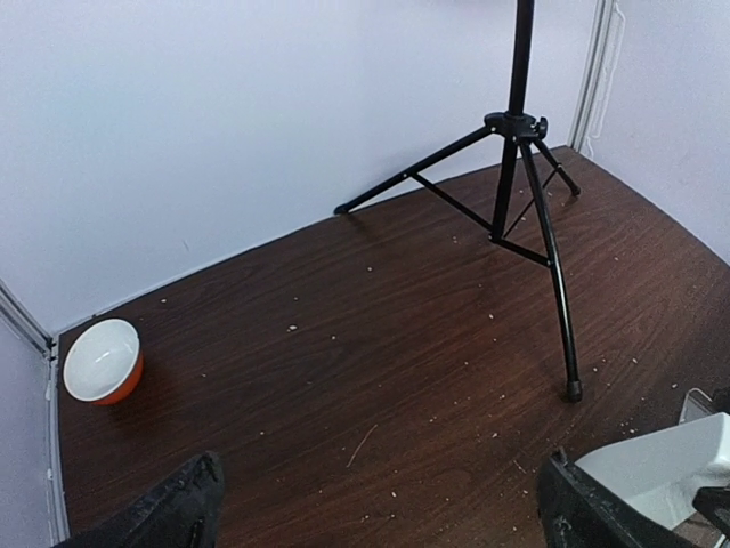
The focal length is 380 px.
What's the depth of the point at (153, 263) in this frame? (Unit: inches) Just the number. 20.4
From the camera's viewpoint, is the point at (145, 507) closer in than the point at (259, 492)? yes
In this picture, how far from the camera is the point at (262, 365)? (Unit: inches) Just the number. 17.1
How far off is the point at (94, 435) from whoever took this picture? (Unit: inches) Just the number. 14.3
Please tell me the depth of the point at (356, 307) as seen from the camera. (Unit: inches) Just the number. 19.4
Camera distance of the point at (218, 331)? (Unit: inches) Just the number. 18.6
